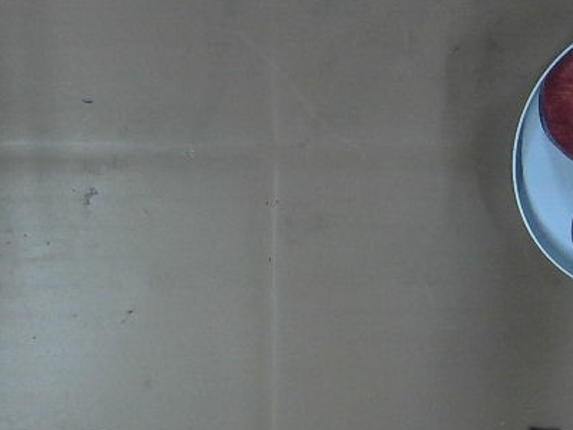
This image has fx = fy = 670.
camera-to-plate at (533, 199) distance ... 44.0 cm
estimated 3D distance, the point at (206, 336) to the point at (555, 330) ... 24.1 cm
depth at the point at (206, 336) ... 45.2 cm
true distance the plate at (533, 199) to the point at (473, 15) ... 12.6 cm
